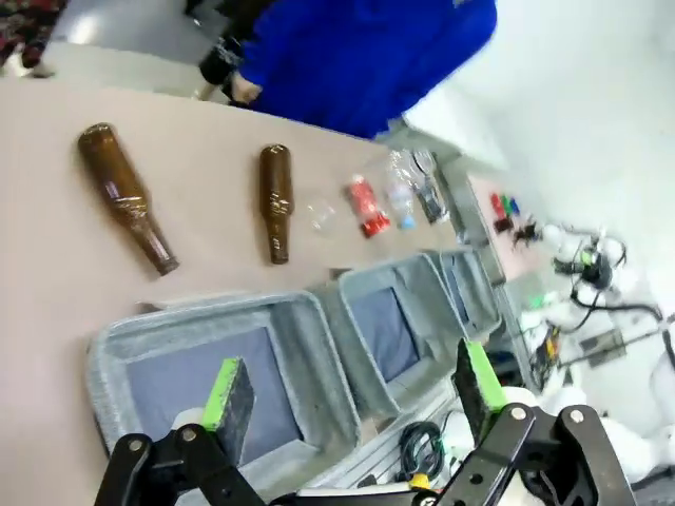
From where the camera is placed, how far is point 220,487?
7.4cm

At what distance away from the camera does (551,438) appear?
0.09 m

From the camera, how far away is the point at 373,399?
1.654ft

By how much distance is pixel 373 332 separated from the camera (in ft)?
2.21

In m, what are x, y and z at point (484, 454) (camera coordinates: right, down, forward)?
(0.034, 0.046, 0.077)

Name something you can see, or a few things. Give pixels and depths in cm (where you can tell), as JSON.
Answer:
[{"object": "red can", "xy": [367, 203], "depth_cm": 75.8}, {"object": "dark can", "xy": [428, 185]}]

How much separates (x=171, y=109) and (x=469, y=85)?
2.89m

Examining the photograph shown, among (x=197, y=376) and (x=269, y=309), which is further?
(x=269, y=309)

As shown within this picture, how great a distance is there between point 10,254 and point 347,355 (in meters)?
0.44

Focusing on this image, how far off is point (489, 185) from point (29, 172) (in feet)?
7.39

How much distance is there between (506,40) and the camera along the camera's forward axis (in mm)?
2237

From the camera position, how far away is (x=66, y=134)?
1.201ft

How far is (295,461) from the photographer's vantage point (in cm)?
44.9

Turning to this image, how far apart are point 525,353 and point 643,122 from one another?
2.35 metres

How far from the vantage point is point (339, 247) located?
692 mm

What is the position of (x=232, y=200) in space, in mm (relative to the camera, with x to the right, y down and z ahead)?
(-156, -85, 541)

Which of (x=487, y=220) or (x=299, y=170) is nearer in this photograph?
(x=299, y=170)

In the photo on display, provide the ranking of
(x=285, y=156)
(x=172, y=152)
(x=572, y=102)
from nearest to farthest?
1. (x=172, y=152)
2. (x=285, y=156)
3. (x=572, y=102)
